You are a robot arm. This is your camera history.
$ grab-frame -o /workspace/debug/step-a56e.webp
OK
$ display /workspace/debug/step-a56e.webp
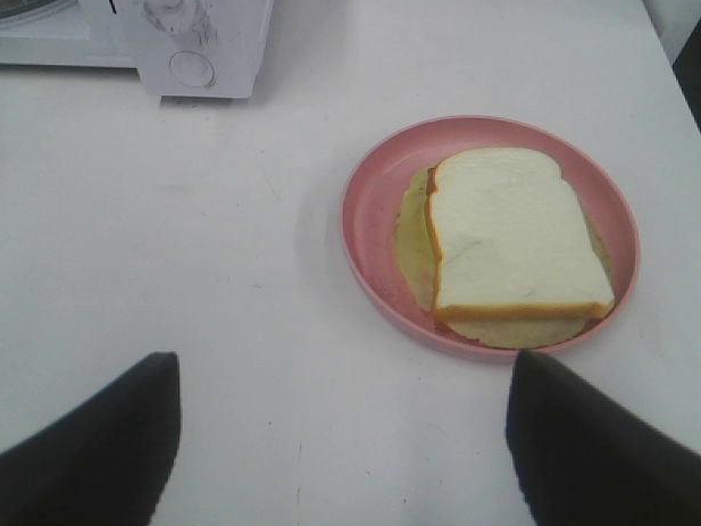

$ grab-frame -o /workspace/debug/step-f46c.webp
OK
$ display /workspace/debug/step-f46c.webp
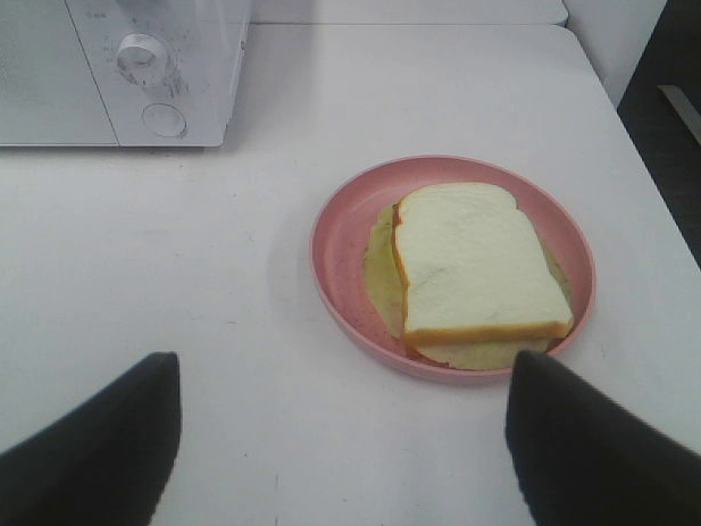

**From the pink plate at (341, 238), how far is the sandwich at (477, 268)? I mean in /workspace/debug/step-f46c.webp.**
11.6 cm

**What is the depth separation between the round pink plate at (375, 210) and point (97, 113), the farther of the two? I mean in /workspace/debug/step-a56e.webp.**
7.1 cm

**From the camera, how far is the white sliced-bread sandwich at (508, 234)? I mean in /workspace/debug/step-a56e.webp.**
36.8 cm

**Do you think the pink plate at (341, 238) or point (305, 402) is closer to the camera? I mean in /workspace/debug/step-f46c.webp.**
point (305, 402)

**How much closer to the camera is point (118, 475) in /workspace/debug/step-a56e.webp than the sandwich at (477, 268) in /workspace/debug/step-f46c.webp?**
29.2 cm

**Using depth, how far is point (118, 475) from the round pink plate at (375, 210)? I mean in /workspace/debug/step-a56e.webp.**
35.1 cm

